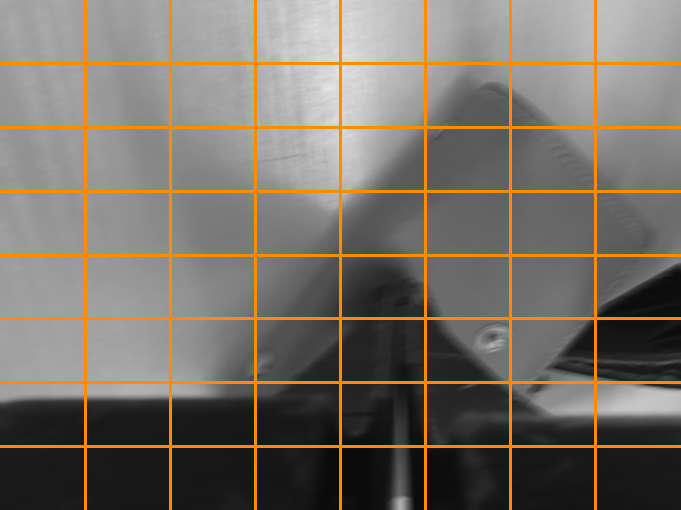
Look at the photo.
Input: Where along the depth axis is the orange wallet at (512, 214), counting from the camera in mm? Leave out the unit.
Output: 149
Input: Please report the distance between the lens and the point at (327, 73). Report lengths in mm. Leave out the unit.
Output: 129
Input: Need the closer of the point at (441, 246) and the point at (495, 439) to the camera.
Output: point at (495, 439)
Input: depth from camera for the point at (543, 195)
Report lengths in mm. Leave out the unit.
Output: 149
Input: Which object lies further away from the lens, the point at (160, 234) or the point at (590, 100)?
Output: point at (590, 100)
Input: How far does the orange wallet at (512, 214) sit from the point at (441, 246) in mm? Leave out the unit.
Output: 21
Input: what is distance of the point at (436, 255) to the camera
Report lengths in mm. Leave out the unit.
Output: 148
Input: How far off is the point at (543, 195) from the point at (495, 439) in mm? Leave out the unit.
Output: 127
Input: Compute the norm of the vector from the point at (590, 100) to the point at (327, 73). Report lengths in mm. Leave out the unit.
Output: 83
